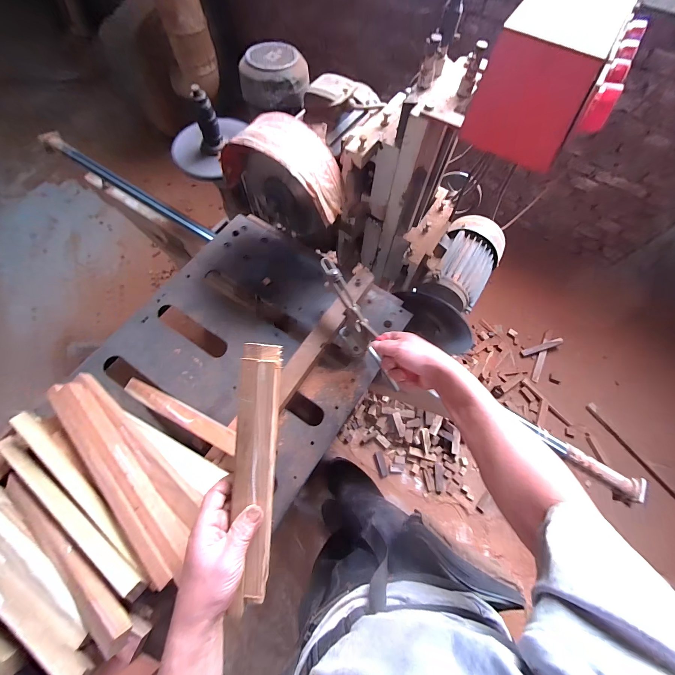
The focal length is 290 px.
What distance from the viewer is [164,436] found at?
1.698 ft

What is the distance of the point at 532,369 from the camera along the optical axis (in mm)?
1436

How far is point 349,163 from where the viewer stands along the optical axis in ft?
1.86

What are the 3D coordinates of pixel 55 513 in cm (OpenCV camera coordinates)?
(-40.7, 25.4, 41.8)

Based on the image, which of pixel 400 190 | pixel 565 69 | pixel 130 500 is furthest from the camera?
pixel 400 190

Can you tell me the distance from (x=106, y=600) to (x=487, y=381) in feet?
4.51

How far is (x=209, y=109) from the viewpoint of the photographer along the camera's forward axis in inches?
28.28

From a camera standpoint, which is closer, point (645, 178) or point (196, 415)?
point (196, 415)

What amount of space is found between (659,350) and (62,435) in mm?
2221

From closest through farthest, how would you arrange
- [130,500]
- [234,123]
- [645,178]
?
[130,500]
[234,123]
[645,178]

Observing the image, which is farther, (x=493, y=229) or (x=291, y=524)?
(x=291, y=524)

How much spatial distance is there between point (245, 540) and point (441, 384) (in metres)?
0.31

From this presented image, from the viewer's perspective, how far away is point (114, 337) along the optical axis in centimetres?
60.1

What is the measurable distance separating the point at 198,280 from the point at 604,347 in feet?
6.21

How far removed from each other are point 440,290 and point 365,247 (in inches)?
9.80

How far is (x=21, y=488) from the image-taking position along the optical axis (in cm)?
45.9

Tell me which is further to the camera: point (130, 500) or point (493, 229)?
point (493, 229)

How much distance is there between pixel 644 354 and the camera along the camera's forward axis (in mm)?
1412

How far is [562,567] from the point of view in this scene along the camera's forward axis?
244mm

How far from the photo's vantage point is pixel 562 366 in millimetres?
1415

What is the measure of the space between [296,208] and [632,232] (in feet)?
5.71

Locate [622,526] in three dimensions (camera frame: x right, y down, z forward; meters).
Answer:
(1.215, 0.807, 1.236)

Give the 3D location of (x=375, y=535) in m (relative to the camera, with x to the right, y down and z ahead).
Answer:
(0.074, 0.379, 0.555)
